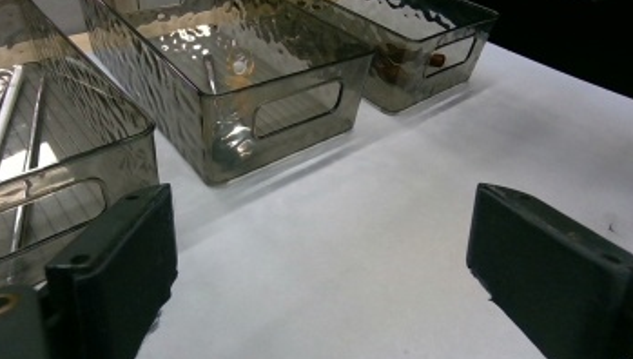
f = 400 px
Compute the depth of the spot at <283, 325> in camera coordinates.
213 mm.
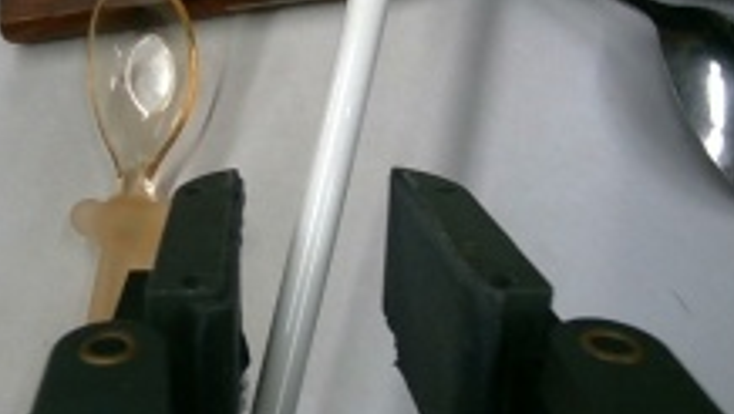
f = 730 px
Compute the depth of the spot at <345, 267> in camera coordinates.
160 mm.
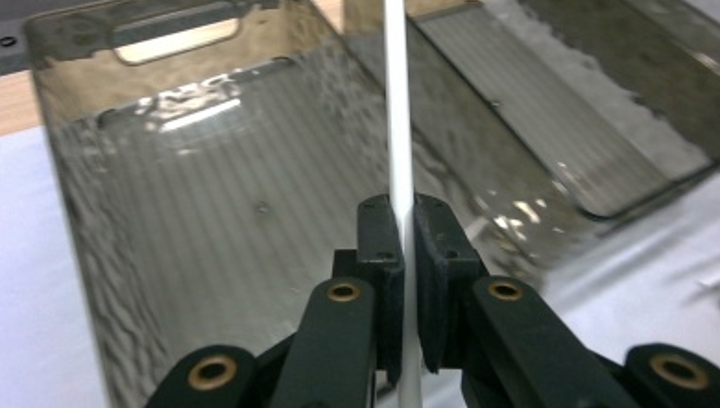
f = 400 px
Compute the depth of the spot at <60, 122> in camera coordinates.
200 mm.
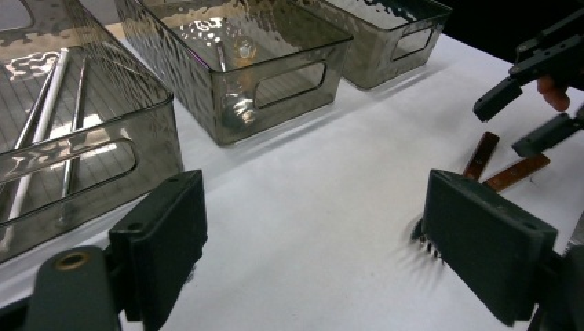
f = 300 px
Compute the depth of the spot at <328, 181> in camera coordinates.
262 mm.
